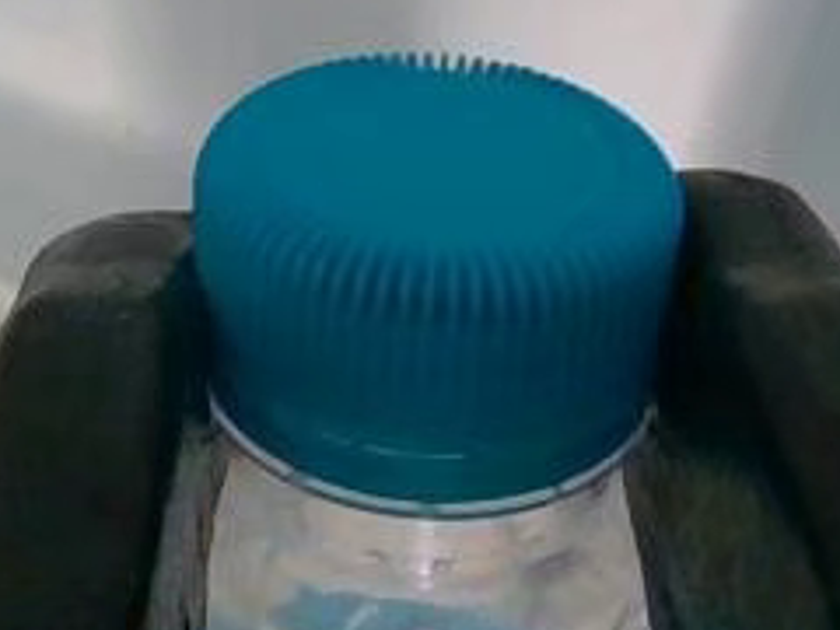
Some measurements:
Q: How wide does the blue cap at (x=435, y=264) measure?
Options: 5.3 cm | 2.7 cm
A: 2.7 cm
Q: What's the distance from my viewpoint to the blue cap at (x=435, y=264)?
Options: 11.5 cm | 7.6 cm | 5.0 cm
A: 7.6 cm
